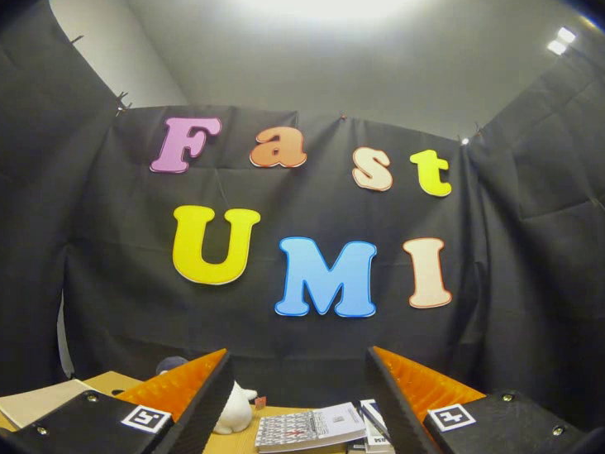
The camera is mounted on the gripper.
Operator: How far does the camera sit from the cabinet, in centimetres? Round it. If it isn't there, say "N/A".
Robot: N/A
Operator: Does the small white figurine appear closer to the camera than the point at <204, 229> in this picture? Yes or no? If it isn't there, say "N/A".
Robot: Yes
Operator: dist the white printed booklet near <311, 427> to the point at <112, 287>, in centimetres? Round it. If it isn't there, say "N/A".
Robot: I'd say 80 centimeters.
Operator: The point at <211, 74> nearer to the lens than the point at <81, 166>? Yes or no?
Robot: No
